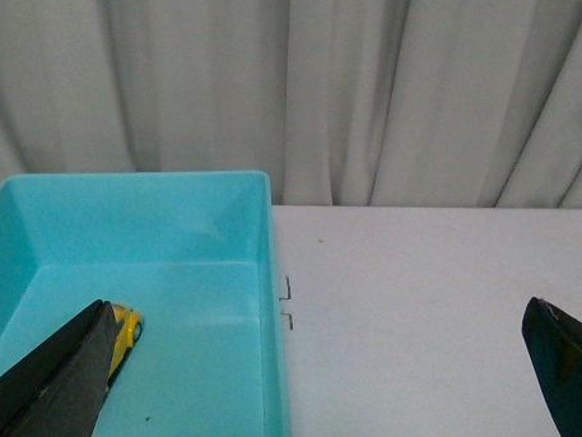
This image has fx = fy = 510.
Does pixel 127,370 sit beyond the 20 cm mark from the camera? yes
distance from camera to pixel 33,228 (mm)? 478 mm
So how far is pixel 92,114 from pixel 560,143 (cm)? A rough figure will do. 51 cm
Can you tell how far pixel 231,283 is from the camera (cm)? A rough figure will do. 49 cm
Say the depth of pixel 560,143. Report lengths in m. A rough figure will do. 0.57 m
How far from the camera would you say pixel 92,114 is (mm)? 512 mm
